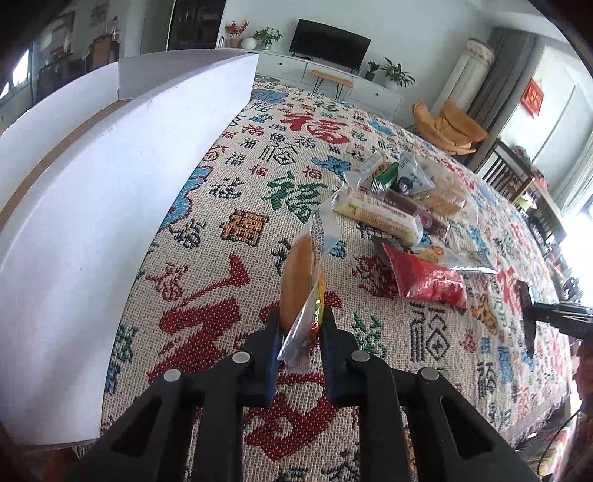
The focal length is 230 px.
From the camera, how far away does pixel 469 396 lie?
13.6cm

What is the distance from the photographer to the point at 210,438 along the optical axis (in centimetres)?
3.9

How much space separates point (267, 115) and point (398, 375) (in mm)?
387

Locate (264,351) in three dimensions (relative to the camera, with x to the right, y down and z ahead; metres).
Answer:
(-0.014, 0.037, 0.081)

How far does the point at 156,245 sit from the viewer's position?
14.8 centimetres

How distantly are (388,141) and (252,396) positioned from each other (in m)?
0.489

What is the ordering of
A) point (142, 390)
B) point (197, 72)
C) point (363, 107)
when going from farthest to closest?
point (363, 107) → point (197, 72) → point (142, 390)

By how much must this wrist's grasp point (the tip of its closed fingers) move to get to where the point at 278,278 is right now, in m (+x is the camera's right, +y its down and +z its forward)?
(-0.015, -0.018, 0.031)

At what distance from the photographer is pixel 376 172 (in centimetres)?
27.1

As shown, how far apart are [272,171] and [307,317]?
0.595 feet

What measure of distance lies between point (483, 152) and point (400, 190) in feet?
8.462

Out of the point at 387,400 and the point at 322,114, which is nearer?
the point at 387,400

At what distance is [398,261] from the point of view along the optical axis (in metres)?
0.147

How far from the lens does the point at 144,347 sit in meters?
0.107

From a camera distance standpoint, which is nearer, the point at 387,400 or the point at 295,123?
the point at 387,400

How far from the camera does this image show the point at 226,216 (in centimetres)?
18.2

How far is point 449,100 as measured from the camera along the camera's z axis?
176.4 cm

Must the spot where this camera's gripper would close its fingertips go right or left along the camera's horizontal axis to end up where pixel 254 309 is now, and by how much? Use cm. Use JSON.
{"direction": "left", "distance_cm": 2.9}

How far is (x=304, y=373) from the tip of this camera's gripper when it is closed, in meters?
0.039

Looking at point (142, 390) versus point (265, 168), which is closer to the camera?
point (142, 390)

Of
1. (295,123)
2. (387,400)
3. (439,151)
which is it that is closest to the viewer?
(387,400)

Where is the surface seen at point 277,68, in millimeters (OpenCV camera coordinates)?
(-259, -2173, 1999)

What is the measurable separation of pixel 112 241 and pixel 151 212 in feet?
0.158

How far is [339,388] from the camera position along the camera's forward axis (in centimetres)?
6.5

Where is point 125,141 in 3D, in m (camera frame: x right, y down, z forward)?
(-0.087, -0.057, 0.079)

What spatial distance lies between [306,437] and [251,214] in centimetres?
17.3

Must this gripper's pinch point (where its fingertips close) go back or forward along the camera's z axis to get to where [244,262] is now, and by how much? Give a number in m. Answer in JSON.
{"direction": "forward", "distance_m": 0.032}
